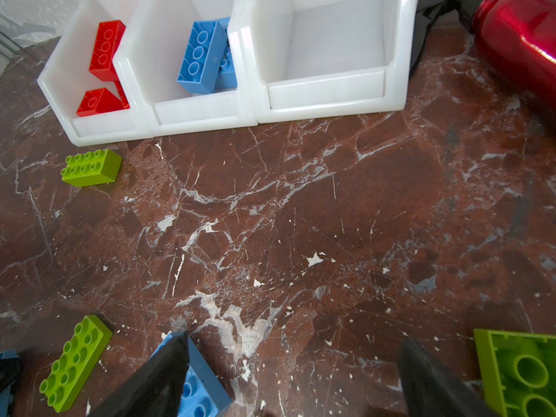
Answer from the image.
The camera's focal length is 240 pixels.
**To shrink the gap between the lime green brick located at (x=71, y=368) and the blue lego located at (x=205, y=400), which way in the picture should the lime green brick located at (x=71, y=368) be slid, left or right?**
right

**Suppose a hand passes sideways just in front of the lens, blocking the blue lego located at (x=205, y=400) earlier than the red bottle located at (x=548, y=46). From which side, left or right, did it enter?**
left

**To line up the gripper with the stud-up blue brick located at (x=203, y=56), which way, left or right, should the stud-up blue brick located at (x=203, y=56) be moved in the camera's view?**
right

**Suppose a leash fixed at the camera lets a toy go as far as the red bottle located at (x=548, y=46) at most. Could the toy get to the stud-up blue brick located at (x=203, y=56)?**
no

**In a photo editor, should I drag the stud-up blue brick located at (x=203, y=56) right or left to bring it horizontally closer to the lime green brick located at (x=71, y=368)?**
left

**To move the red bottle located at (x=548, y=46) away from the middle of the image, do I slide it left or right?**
right

